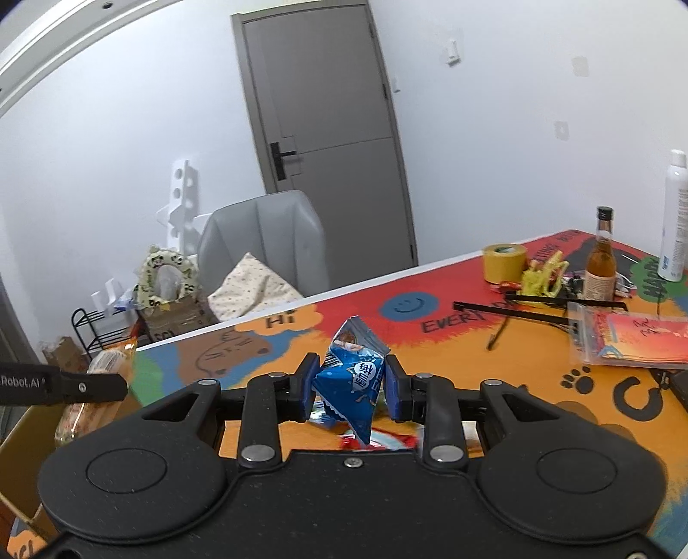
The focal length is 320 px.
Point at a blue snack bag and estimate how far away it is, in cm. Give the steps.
Pixel: (347, 381)
Edges: (320, 371), (380, 384)
Size in the image = √((380 − 320)² + (384 − 371)²) = 61 px
Physical size ≈ 2.4 cm
Depth = focal length × physical size ÷ size in the image = 320 × 2.4 ÷ 61 = 12.6 cm
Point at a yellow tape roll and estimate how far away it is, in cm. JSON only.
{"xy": [502, 261], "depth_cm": 48.9}
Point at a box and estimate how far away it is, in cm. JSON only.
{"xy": [185, 315], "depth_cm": 165.2}
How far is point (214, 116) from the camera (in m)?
1.612
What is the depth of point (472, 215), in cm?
132.2
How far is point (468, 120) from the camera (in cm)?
110.0
